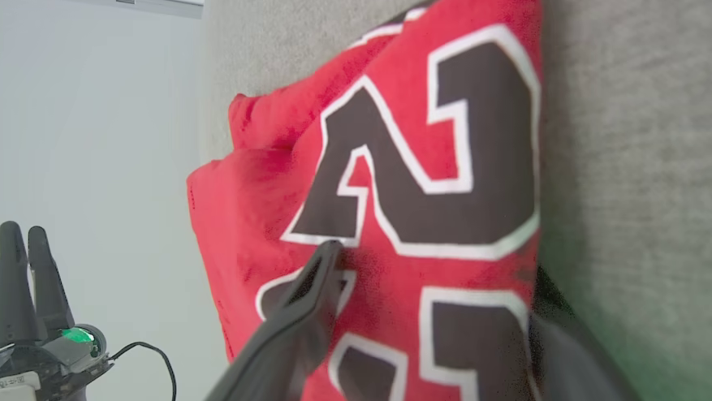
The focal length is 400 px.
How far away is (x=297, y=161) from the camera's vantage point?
16.2cm

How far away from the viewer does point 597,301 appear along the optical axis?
0.220ft

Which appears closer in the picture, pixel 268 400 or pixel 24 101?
pixel 268 400

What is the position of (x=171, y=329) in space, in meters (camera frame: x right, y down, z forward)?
(-0.383, 0.272, 0.869)

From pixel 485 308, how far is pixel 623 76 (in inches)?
1.83

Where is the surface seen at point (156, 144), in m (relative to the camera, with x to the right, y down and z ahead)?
(-0.409, -0.115, 0.893)

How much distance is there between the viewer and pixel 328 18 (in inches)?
5.85

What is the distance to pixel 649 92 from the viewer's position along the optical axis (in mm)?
55

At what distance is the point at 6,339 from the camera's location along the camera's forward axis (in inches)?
10.66

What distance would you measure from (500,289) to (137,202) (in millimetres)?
926

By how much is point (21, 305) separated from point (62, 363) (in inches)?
1.83

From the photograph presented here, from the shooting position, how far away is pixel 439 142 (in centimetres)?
7.9

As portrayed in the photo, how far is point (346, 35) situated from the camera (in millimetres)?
139

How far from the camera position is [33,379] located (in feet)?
0.864

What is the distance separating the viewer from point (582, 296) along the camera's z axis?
7.0cm

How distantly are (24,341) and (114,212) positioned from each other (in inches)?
25.27

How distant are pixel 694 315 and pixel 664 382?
0.046ft

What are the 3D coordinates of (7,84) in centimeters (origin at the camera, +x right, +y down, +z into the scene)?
(-63.2, -21.0, 80.7)

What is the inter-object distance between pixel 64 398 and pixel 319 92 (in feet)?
0.931
